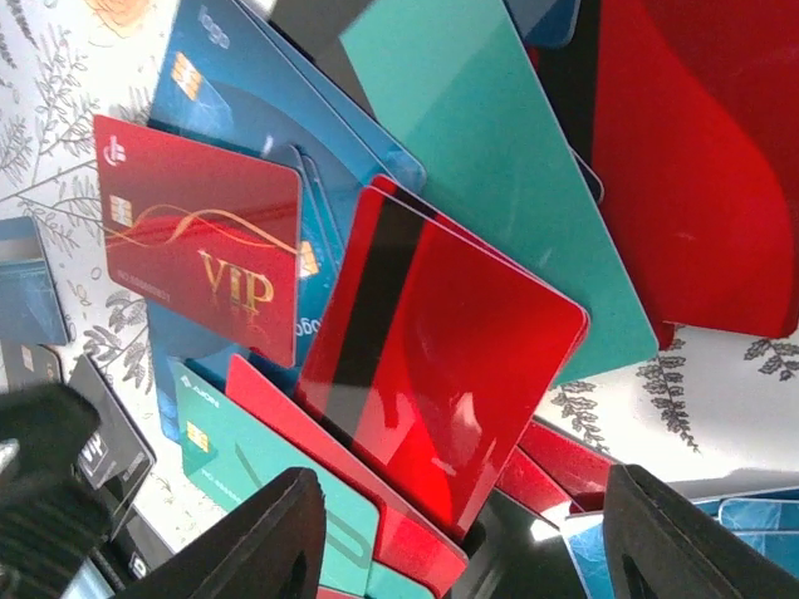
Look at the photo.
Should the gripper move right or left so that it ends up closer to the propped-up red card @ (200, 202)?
left
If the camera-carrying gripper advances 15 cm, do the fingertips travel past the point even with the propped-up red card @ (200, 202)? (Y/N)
Y
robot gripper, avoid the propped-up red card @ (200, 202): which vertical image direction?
down
